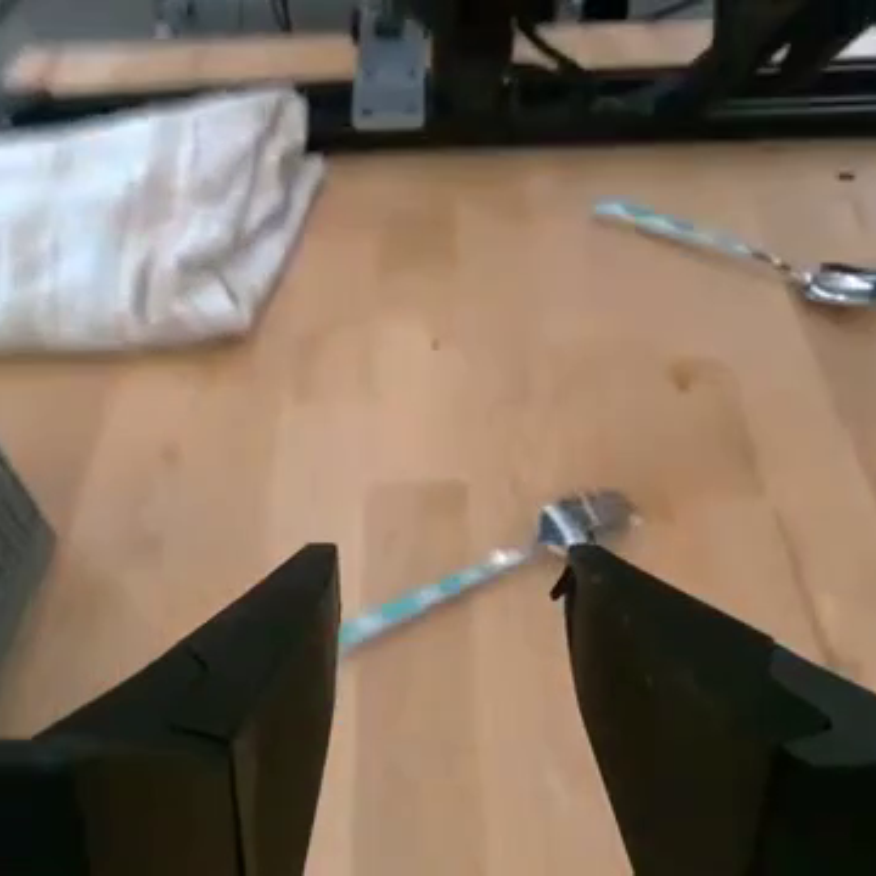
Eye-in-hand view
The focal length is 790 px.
Operator: To slide the spoon @ <838, 283> away from the centre of the photo, which side of it should you push on, left or right? Return JSON.
Robot: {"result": "left"}
Operator: Starting a slow downward pan at the top of the picture, which would a viewer see before the other: the teal-and-white patterned handle @ <395, 611> or the spoon @ <838, 283>? Return JSON.
Robot: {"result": "the spoon"}
